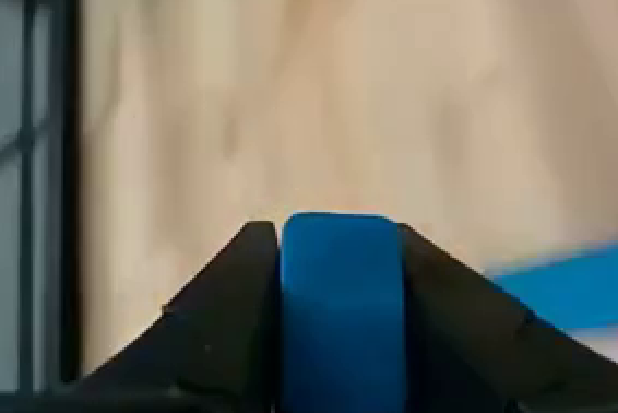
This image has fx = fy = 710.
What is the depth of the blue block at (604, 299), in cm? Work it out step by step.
Actual size ≈ 2.8 cm
Opposite edges: (593, 250), (611, 327)
Size in pixels = sqrt((611 - 593)^2 + (327 - 250)^2) = 79 px
Depth = focal length * actual size / size in pixels = 710 * 2.8 / 79 = 25.2 cm
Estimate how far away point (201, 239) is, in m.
0.424
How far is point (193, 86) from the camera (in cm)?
46.9
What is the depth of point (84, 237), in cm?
50.0
